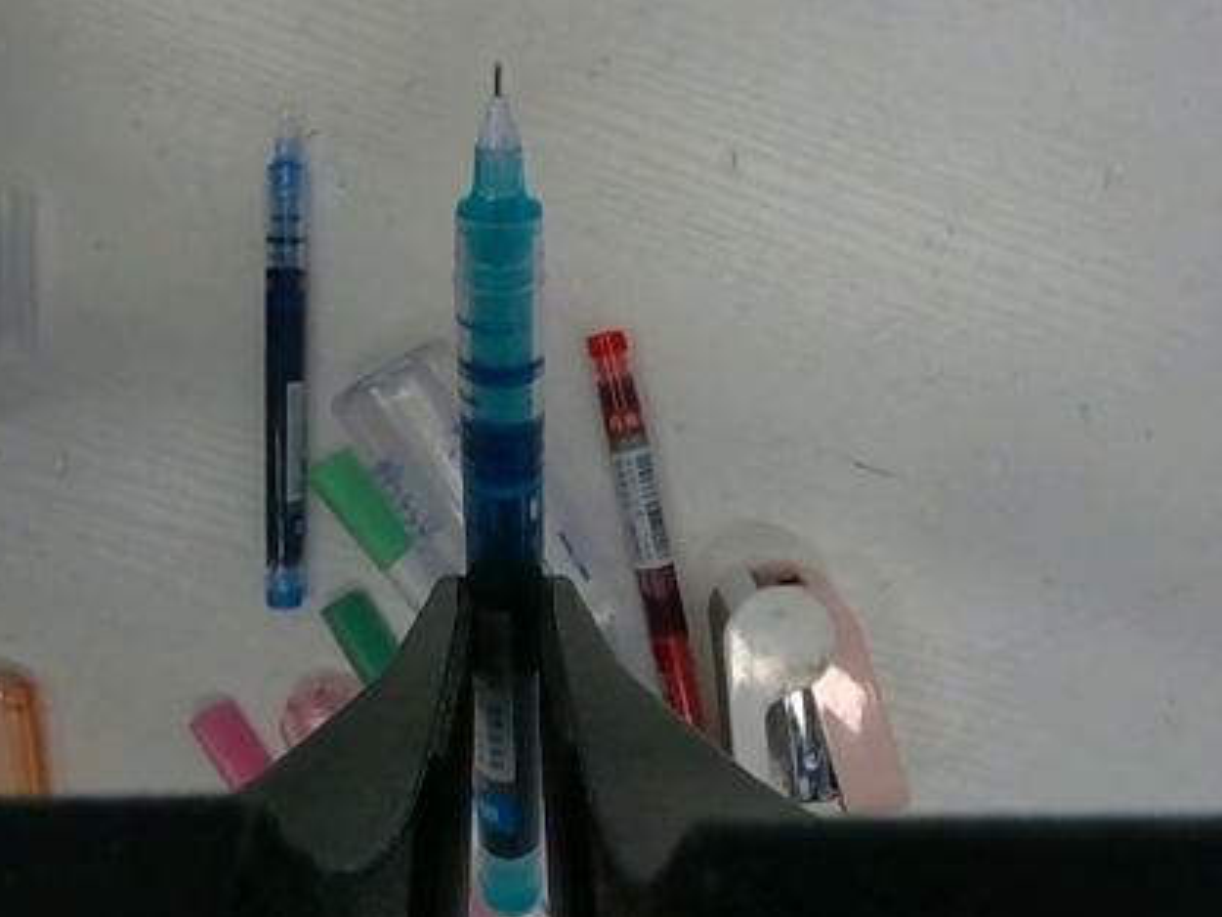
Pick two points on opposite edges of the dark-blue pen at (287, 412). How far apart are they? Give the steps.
Physical size: about 11.7 cm
Edges: (287, 133), (287, 607)
Apparent size = 607 - 133 = 474 px
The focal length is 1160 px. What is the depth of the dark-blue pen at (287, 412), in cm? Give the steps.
Depth = focal length * physical size / apparent size = 1160 * 11.7 / 474 = 28.6 cm
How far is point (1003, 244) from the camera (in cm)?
27.4
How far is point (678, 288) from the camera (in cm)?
28.0
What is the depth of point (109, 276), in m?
0.288
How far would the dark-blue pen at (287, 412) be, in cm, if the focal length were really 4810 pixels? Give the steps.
Depth = focal length * physical size / apparent size = 4810 * 11.7 / 474 = 118.7 cm
